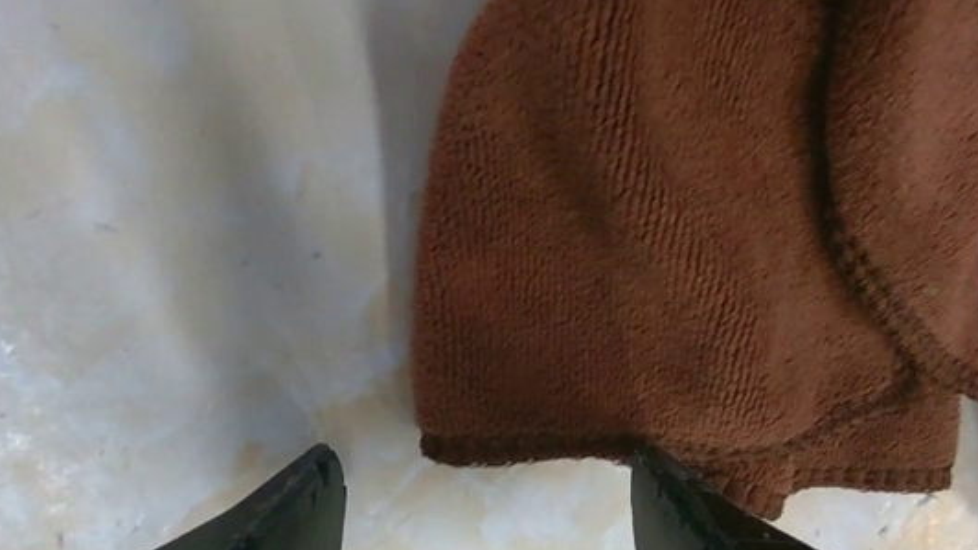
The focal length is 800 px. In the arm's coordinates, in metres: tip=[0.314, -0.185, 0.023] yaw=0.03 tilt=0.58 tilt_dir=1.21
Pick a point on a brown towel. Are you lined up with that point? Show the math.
Brown towel: at (837, 188)
Where the gripper would land: (485, 467)
Offset right in the image: about 0.055 m
Offset up in the image: about 0.051 m
Image right, in the arm's axes = (cos(yaw), sin(yaw)) = (cos(0.03), sin(0.03)) = (1.000, 0.030)
Image up, in the arm's axes = (-sin(yaw), cos(yaw)) = (-0.030, 1.000)
Move = offset right * image right + offset up * image up = 0.055 * (1.000, 0.030) + 0.051 * (-0.030, 1.000) = (0.053, 0.053) m
Target = tip + move = (0.314, -0.185) + (0.053, 0.053) = (0.367, -0.132) m
Distance to move = sqrt(0.053^2 + 0.053^2) = 0.075 m
Lined up (within 0.02 m)? 0.075 >= 0.02, so no
